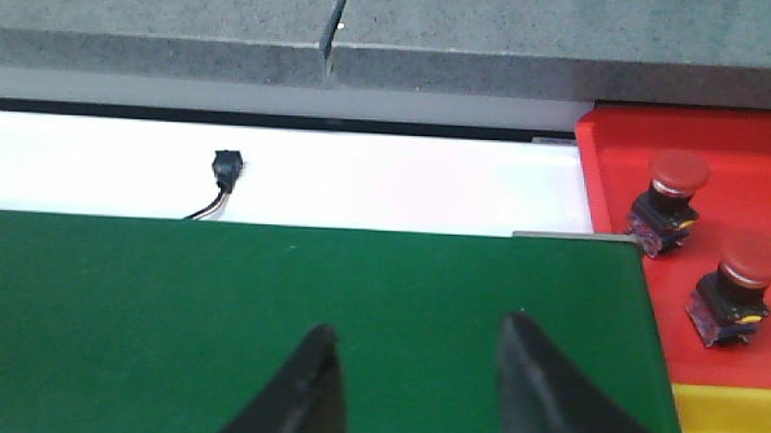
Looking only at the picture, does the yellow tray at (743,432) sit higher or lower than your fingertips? lower
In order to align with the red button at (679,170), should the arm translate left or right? right
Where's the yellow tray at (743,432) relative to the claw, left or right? right
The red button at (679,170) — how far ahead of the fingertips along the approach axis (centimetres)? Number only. 31
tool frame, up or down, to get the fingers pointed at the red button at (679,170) down
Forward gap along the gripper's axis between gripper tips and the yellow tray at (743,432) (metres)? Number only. 0.21
